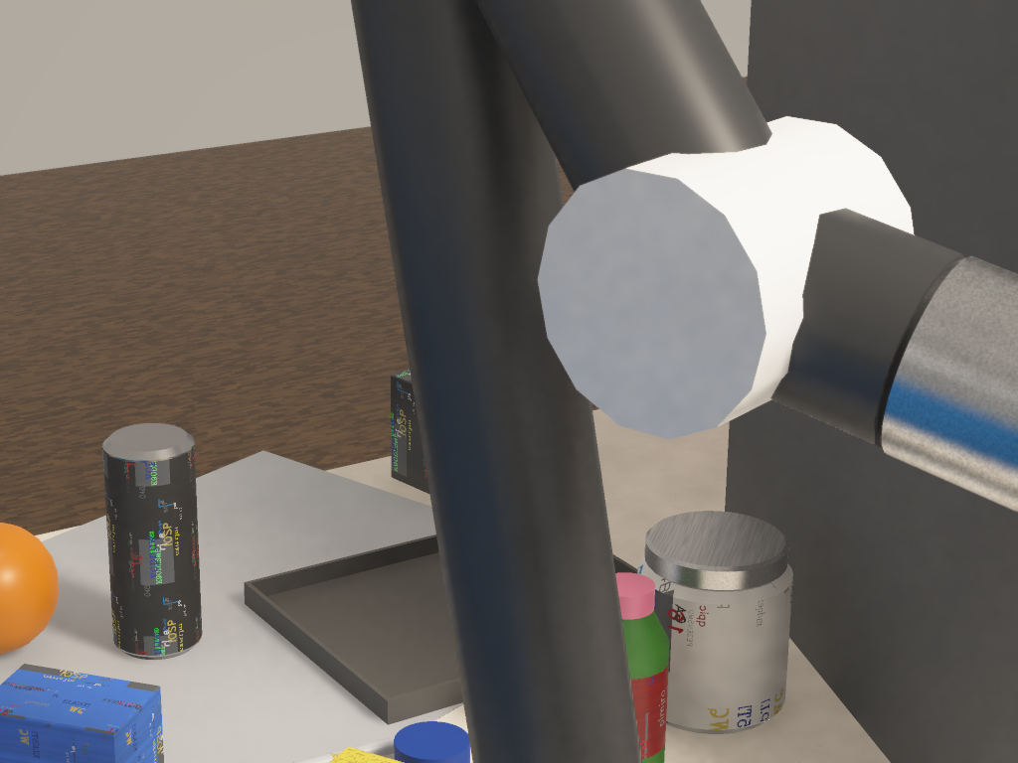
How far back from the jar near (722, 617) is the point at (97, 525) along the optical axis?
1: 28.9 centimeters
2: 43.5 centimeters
1
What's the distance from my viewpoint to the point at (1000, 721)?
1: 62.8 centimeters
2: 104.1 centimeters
2
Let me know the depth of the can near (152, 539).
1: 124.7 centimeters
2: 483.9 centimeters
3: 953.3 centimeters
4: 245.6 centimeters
1
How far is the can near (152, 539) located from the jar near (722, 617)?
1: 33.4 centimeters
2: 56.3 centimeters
1
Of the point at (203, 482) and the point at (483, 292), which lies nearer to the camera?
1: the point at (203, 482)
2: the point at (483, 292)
2
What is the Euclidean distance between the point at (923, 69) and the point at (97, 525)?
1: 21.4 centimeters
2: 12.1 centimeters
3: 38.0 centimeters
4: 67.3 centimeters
4
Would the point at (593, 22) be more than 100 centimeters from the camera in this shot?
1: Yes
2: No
2
